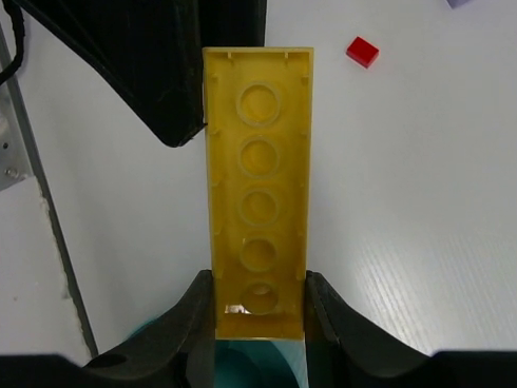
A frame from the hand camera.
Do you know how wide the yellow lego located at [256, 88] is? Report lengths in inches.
1.2 in.
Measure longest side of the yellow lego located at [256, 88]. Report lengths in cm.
9.3 cm.
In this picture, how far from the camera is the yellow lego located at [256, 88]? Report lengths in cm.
12.0 cm.
